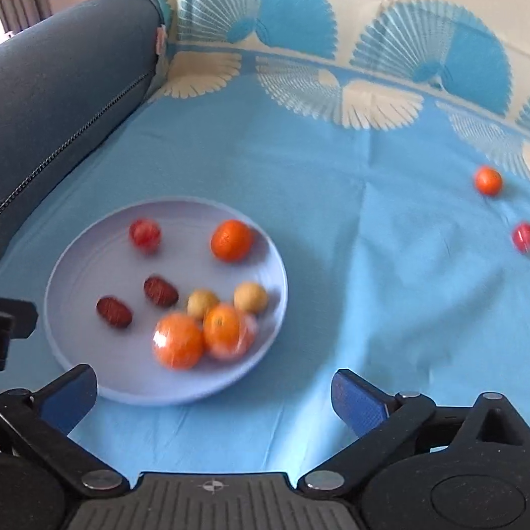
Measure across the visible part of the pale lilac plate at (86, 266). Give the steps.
Actual span ≈ 19.5 cm
Edge pixels: (44, 327), (287, 277)
Span in the image = sqrt((287 - 44)^2 + (327 - 277)^2) = 248 px
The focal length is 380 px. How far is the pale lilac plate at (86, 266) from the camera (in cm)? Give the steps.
Depth = focal length * actual span / span in the image = 380 * 19.5 / 248 = 29.9 cm
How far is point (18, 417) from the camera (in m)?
0.075
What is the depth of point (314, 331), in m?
0.291
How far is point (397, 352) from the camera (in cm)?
26.8
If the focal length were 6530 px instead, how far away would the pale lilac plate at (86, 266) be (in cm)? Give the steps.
Depth = focal length * actual span / span in the image = 6530 * 19.5 / 248 = 513.4 cm
